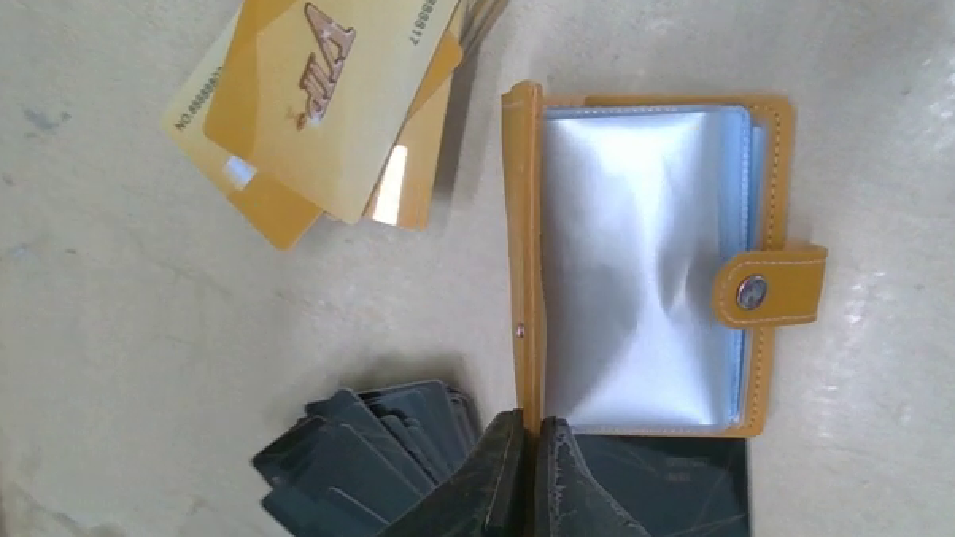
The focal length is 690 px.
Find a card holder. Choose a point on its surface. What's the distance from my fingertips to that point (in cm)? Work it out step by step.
Where the fingertips would meet: pixel (533, 426), depth ≈ 14.8 cm
Card holder: pixel (660, 277), depth ≈ 18.7 cm
Ahead = object depth - fingertip depth = 18.7 - 14.8 = 3.9 cm
Right of the fingertips ≈ 3.3 cm
Down from the fingertips ≈ -3.4 cm
Straight-line distance = sqrt(ahead^2 + right^2 + down^2) = sqrt(3.9^2 + 3.3^2 + (-3.4)^2) = 6.1 cm
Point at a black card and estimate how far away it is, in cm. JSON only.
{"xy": [674, 479], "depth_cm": 23.7}
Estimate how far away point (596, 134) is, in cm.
18.1
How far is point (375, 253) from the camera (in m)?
0.23
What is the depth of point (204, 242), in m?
0.24
